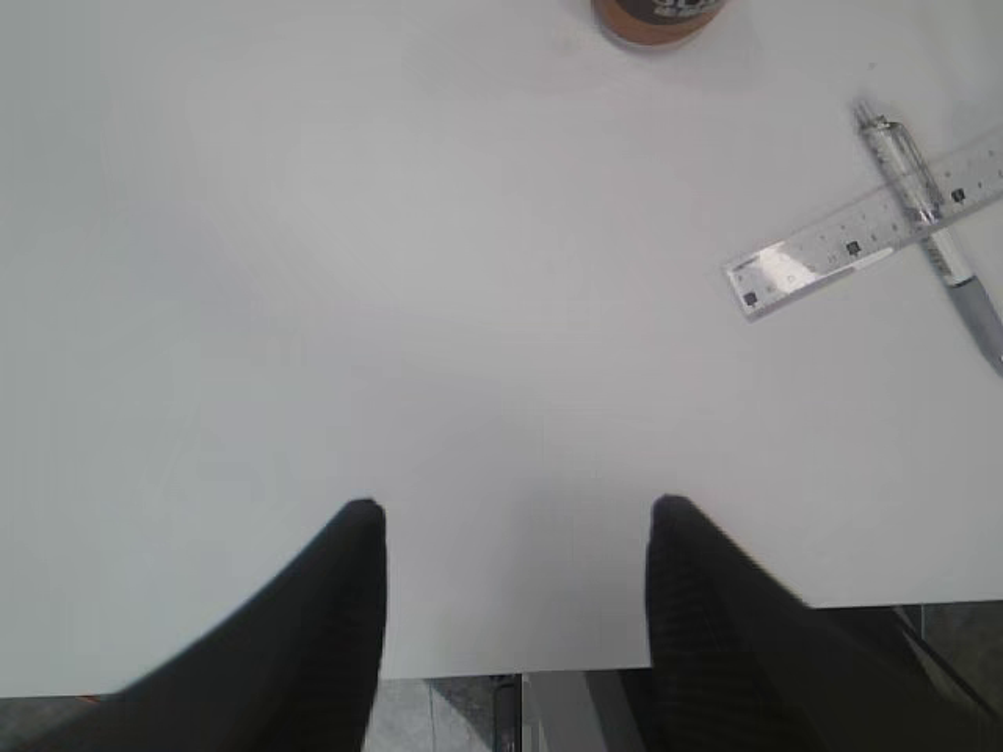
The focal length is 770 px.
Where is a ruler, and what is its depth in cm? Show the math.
Position in the image: (862, 234)
Edge pixels: (861, 198), (889, 254)
Size in the image = sqrt((889 - 861)**2 + (254 - 198)**2) = 63 px
Physical size ~ 2.8 cm
Depth = focal length * physical size / size in the image = 770 * 2.8 / 63 = 34.2 cm
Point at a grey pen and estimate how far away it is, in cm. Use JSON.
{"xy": [894, 148], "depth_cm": 34.6}
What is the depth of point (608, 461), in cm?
35.8
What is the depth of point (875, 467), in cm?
36.2
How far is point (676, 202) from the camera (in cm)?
35.2
